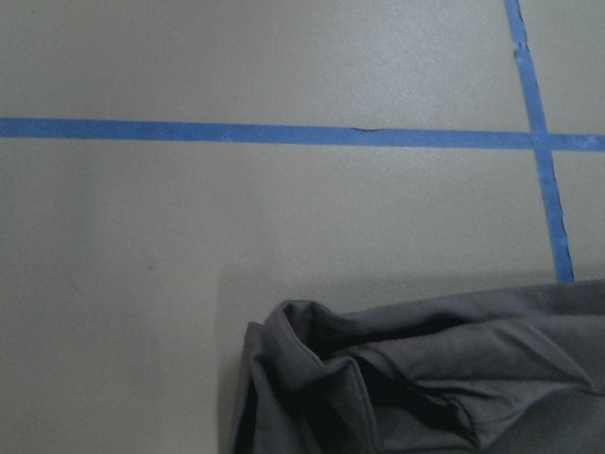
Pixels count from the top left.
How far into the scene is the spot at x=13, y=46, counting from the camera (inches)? 9 in
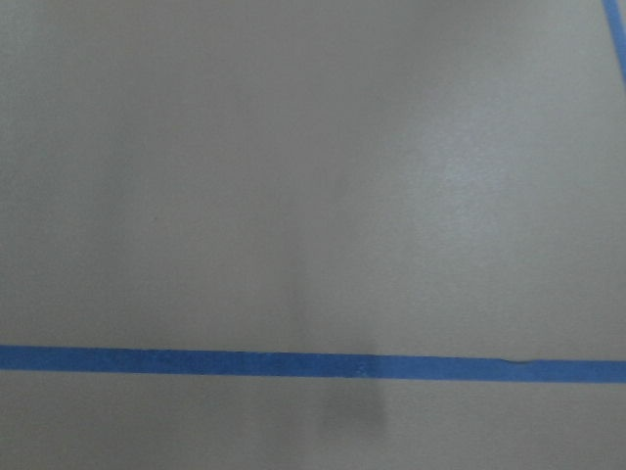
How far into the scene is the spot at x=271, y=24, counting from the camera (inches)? 10 in
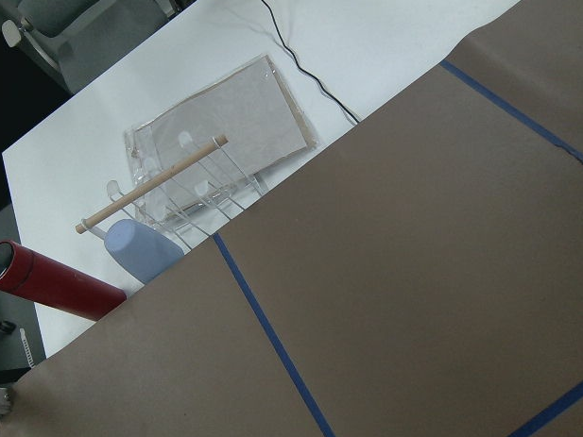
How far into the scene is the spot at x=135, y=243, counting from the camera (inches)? 24 in
